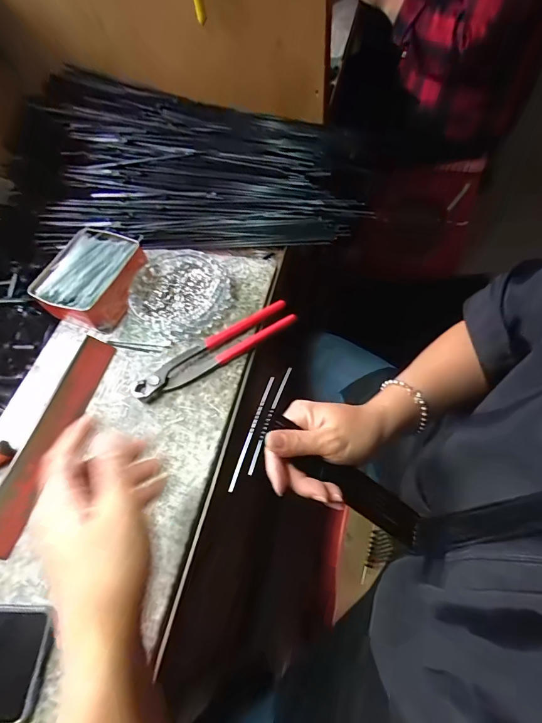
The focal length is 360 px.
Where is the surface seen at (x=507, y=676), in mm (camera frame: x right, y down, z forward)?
(124, 165, 187)

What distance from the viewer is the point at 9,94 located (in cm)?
68.4

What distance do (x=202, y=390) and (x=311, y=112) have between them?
0.565 m

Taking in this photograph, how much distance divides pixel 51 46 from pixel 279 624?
1230mm

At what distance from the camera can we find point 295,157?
21.52 inches

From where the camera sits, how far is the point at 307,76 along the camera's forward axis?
0.579 m

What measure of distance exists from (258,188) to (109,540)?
1.645 ft

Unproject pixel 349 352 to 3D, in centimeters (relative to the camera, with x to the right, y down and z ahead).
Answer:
(12.4, -1.4, 56.5)

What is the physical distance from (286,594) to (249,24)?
1.017m

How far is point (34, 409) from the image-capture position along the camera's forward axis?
1.341ft

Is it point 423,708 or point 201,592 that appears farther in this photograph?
point 201,592

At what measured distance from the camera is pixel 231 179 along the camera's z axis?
21.46 inches

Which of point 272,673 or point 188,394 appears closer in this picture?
point 188,394

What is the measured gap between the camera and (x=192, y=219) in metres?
0.532

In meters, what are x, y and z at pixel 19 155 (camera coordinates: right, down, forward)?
(-0.457, -0.374, 0.646)

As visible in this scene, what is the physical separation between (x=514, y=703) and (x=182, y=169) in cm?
67.5

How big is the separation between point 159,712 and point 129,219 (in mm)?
557

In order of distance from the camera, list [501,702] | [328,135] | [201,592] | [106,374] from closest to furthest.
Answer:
[501,702], [106,374], [328,135], [201,592]

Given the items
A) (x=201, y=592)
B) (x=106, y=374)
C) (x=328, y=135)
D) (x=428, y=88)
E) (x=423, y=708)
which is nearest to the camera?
(x=423, y=708)

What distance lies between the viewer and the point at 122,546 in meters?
0.188

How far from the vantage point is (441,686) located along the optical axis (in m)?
0.215

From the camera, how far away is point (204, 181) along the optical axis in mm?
553

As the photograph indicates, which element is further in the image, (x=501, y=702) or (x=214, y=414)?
(x=214, y=414)
